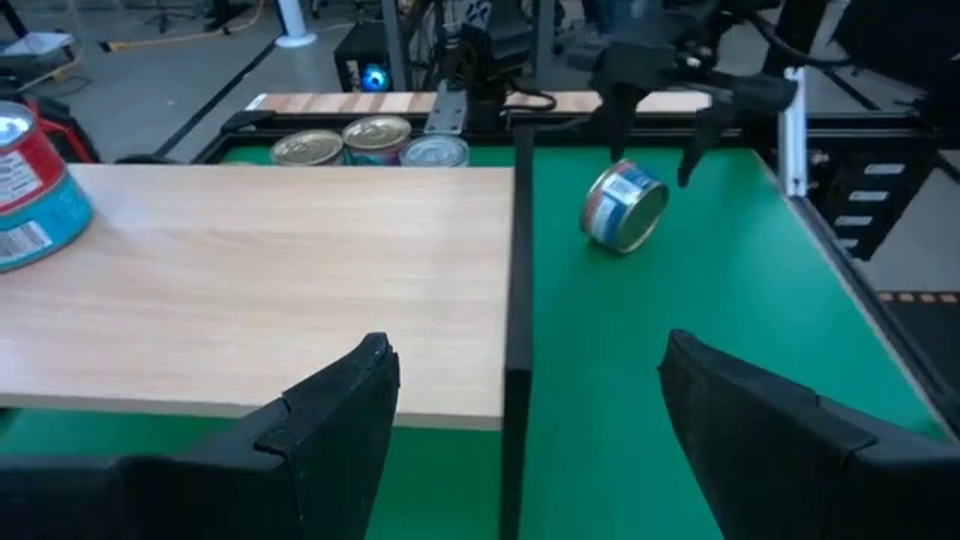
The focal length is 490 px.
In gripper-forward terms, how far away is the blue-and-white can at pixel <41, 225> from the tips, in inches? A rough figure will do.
roughly 6 in
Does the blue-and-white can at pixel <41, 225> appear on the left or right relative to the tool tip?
left
